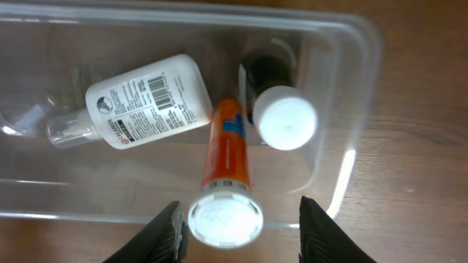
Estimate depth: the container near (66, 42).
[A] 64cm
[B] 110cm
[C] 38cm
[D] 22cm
D
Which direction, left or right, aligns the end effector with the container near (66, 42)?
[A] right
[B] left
B
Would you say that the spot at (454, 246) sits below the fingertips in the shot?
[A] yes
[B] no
A
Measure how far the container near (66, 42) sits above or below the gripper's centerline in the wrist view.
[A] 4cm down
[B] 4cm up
B
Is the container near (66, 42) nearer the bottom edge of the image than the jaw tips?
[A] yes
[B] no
B
